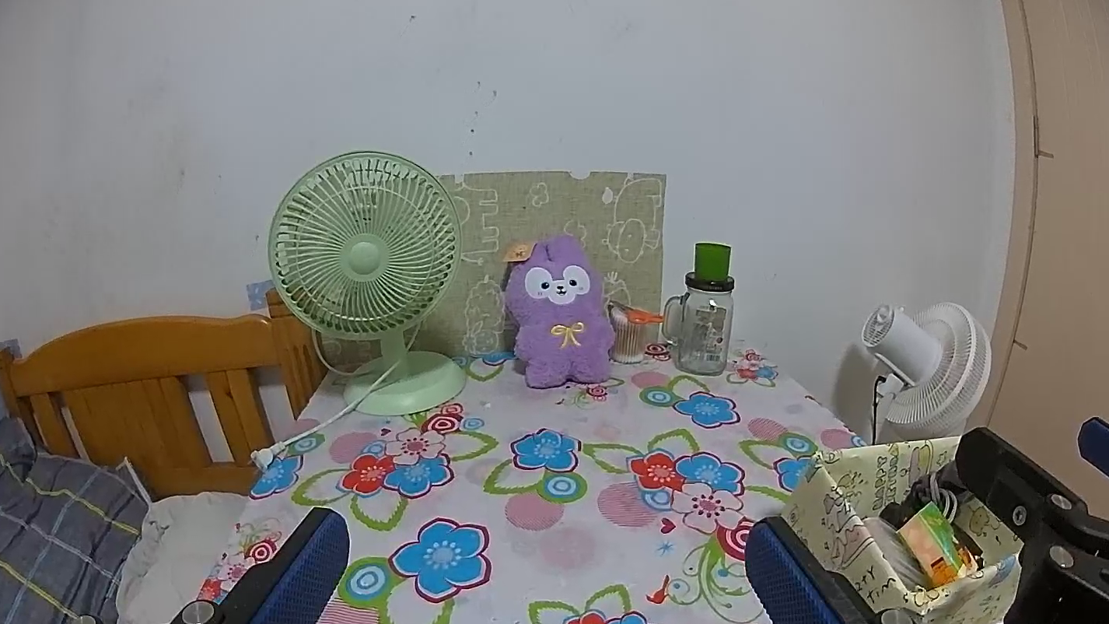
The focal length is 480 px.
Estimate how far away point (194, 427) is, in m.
0.73
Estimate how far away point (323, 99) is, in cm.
57.2
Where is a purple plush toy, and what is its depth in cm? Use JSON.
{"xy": [561, 319], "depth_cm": 64.0}
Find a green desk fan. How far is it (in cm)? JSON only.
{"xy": [372, 276], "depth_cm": 47.6}
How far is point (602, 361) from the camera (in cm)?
66.0
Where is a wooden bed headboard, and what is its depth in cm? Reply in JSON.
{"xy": [143, 393], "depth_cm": 66.3}
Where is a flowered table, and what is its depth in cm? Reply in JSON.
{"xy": [540, 517], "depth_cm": 41.8}
